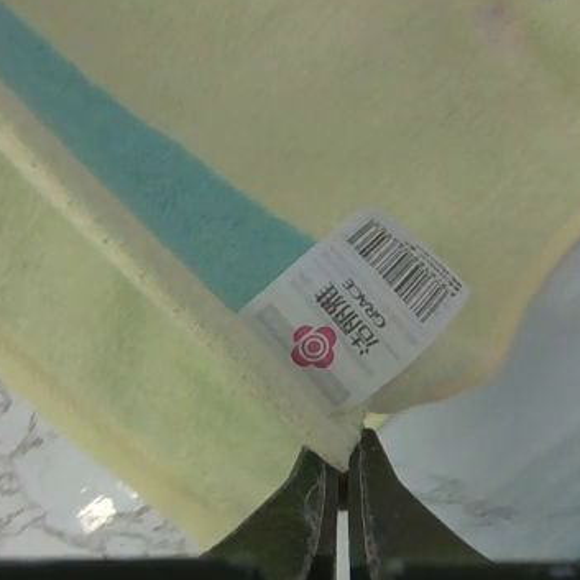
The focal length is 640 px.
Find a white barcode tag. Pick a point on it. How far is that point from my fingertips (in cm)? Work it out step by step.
Where the fingertips would meet: at (345, 451), depth ≈ 14.9 cm
White barcode tag: at (368, 298), depth ≈ 13.3 cm
Forward = object depth - fingertip depth = 13.3 - 14.9 = -1.6 cm
Right of the fingertips ≈ 0.5 cm
Down from the fingertips ≈ -3.4 cm
Distance = √(forward² + right² + down²) = √((-1.6)² + 0.5² + (-3.4)²) = 3.8 cm
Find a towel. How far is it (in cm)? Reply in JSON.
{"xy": [132, 142], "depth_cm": 19.2}
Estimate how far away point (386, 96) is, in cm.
20.0
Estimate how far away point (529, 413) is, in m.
0.224
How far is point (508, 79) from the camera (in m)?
0.201
